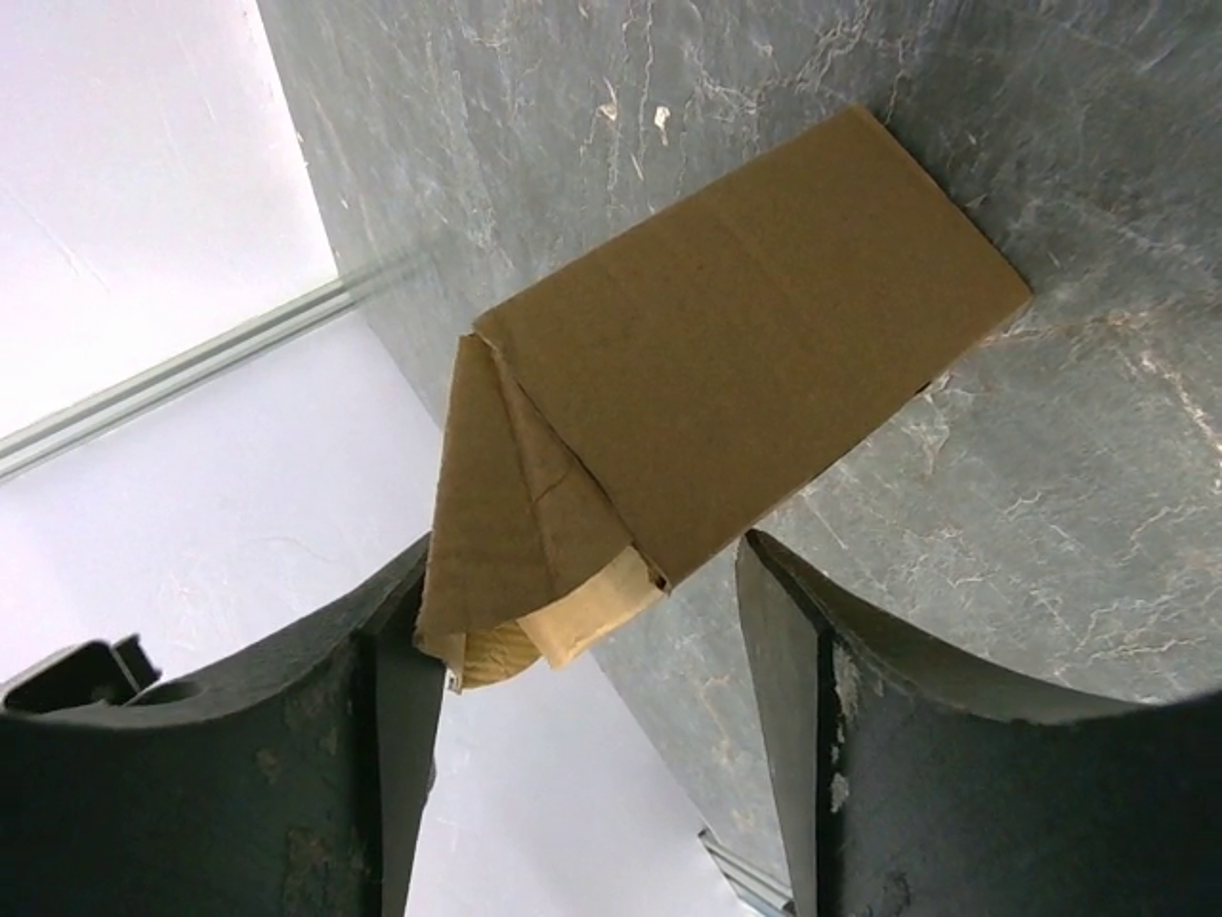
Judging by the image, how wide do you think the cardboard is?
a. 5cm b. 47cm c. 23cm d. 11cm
a. 5cm
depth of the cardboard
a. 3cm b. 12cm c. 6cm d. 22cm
b. 12cm
